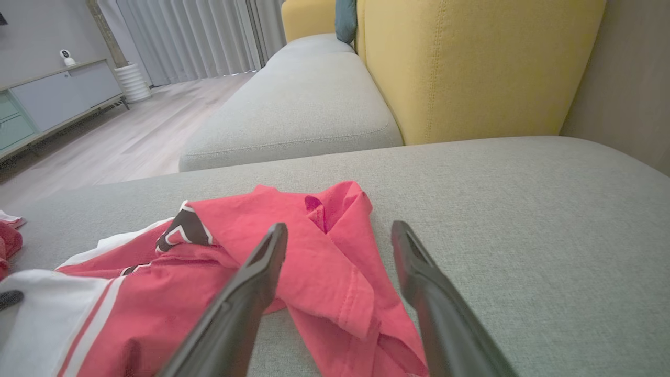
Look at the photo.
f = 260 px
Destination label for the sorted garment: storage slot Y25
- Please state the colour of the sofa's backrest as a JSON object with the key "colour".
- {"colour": "yellow"}
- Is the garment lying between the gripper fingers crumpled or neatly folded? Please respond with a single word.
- Crumpled
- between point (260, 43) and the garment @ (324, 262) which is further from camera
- Point (260, 43) is more distant.
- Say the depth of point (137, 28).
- 305.9 centimeters, roughly.
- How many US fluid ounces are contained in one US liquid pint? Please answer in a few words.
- 16 US fluid ounces
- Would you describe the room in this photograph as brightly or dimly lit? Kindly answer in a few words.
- Brightly lit
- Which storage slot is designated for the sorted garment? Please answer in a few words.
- Storage slot Y25
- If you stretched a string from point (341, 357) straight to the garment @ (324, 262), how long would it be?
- It's about 5.7 centimeters.
